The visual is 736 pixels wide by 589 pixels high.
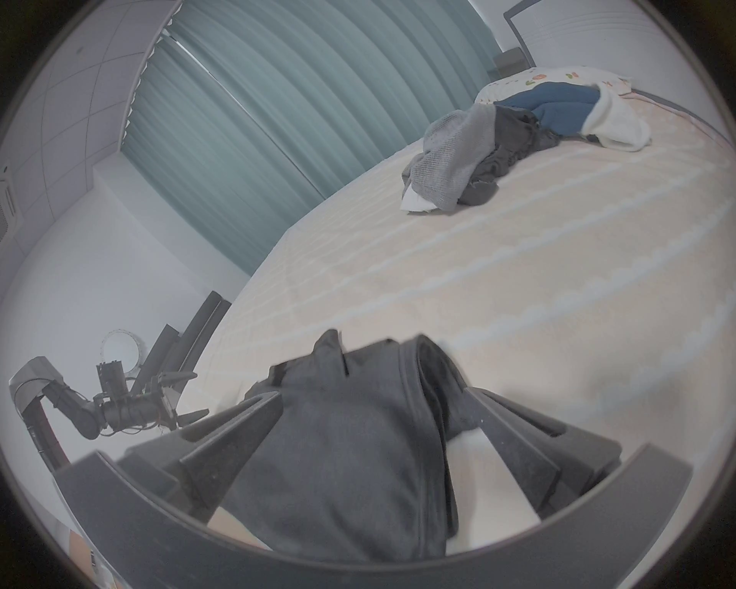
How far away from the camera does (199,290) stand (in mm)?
1903

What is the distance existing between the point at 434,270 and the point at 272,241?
218.1 cm

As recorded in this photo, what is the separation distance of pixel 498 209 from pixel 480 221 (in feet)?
0.106

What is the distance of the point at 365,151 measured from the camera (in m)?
1.262

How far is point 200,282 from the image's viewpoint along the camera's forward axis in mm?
1919

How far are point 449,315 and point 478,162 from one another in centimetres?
24.1

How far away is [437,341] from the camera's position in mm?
171

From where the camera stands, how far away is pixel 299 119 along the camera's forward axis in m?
1.105

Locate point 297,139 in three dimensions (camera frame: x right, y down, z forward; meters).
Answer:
(-0.532, -1.181, 1.222)

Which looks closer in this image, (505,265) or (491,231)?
(505,265)

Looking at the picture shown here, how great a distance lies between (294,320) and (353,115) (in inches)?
57.49

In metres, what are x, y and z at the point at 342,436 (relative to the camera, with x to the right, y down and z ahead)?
(-0.019, 0.110, 0.135)

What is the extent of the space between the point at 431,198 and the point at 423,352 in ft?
0.760

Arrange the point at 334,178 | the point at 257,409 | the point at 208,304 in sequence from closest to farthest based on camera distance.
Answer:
the point at 257,409 < the point at 334,178 < the point at 208,304

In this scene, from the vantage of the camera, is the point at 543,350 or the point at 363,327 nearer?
the point at 543,350

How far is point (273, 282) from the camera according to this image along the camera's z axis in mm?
667

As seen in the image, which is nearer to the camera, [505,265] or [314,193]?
[505,265]

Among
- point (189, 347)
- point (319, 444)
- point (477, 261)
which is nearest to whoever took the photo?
point (319, 444)

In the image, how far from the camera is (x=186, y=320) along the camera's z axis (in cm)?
170.5

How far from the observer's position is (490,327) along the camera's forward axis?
0.482 feet

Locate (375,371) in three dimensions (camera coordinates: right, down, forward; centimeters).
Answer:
(0.7, 6.5, 16.3)

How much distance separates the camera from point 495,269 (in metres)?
0.176

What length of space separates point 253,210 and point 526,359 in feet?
7.368
